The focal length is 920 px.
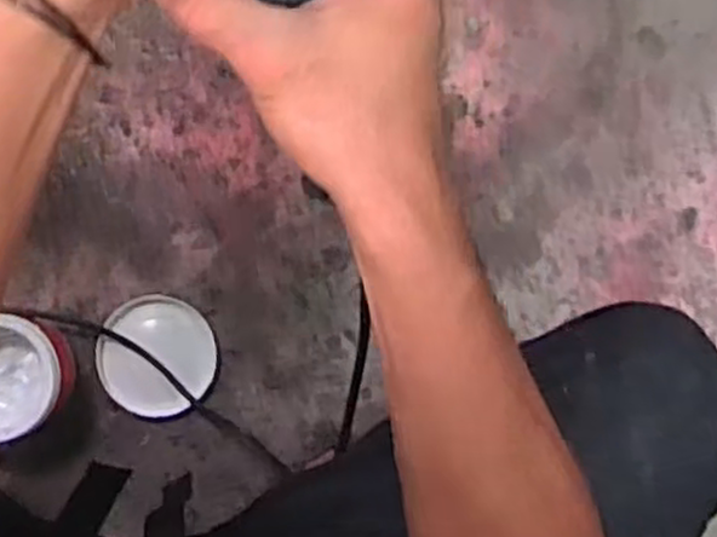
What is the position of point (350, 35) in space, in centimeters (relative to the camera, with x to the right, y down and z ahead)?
(-0.3, -9.1, 36.4)

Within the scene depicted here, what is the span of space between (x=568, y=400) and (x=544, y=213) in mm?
423

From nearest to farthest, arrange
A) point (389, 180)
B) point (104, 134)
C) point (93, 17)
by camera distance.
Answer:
point (93, 17)
point (389, 180)
point (104, 134)

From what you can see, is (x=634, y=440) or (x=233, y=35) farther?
(x=634, y=440)

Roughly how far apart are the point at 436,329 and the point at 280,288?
0.485 metres

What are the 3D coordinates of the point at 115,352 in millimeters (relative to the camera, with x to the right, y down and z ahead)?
(-225, 78, 839)

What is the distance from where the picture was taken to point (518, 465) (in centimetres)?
39.2

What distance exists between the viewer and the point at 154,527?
1.714 ft

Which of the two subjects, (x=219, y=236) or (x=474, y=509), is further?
(x=219, y=236)

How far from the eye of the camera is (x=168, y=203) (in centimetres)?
85.6

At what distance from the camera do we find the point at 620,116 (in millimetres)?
890

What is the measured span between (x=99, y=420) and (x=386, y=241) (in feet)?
1.779

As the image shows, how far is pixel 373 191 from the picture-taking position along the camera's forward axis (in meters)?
0.371

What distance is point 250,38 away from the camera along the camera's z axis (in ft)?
1.163

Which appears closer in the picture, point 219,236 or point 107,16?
point 107,16

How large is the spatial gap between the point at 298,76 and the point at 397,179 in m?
0.056

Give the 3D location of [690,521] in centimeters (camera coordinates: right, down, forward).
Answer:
(18.1, 13.8, 50.5)

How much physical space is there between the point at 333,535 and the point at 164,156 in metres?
0.467

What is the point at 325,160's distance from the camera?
371 mm

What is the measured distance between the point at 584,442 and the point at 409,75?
21.4 centimetres

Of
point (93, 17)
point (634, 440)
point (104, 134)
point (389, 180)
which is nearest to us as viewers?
point (93, 17)

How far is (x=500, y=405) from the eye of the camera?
1.272 feet

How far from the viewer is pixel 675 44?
90.1 centimetres
